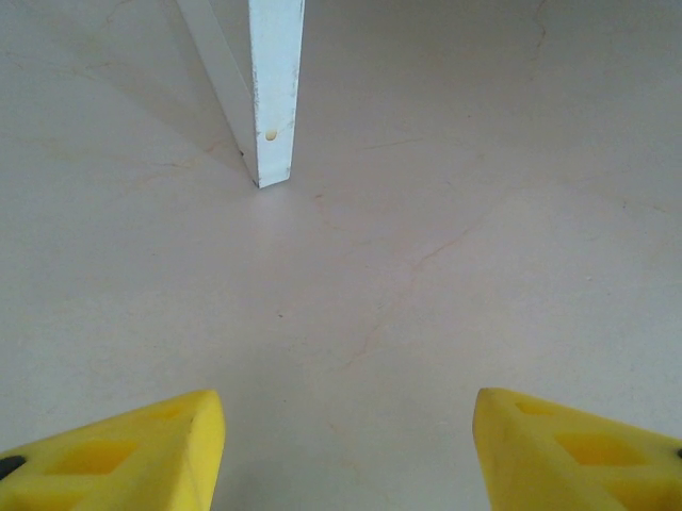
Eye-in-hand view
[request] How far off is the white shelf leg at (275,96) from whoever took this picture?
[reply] About 4.0 in.
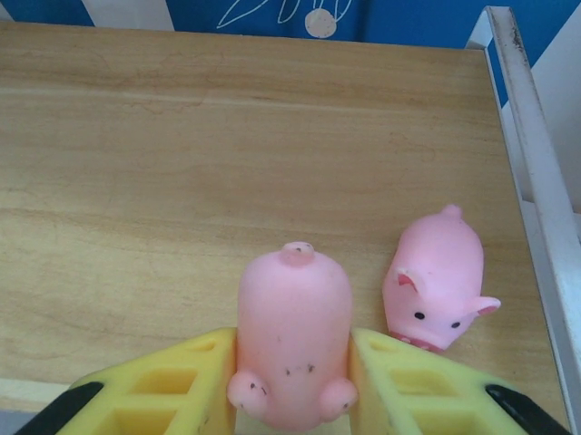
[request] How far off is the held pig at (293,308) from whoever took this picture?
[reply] About 3.1 in.
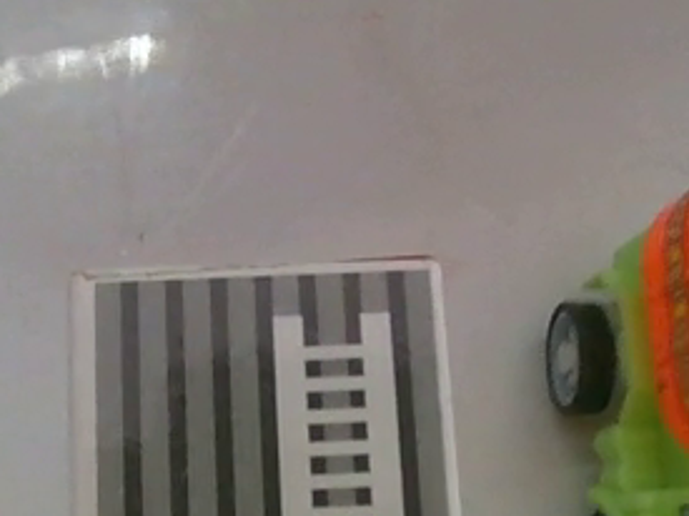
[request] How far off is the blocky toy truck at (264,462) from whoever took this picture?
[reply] About 2.6 in.
